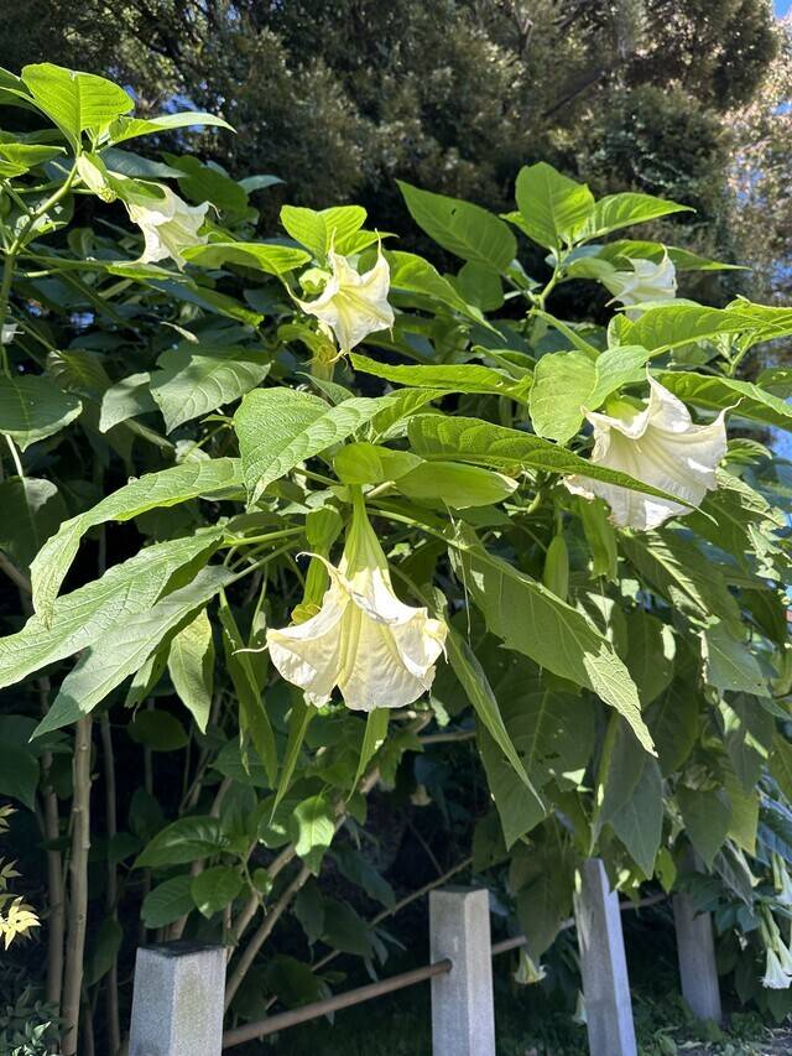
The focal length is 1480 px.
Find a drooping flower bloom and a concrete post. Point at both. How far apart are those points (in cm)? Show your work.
Drooping flower bloom: pixel (361, 634), depth ≈ 163.8 cm
Concrete post: pixel (464, 974), depth ≈ 281.2 cm
Offset across the image ≈ 74.9 cm
Depth offset = 281.2 - 163.8 = 117.4 cm
Distance = √(offset across the image² + depth offset²) = √(74.9² + 117.4²) = 139.3 cm
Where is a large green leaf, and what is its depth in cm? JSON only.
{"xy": [506, 450], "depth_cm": 164.9}
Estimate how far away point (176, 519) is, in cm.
220.7
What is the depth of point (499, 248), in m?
2.371
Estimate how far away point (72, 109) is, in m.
1.875
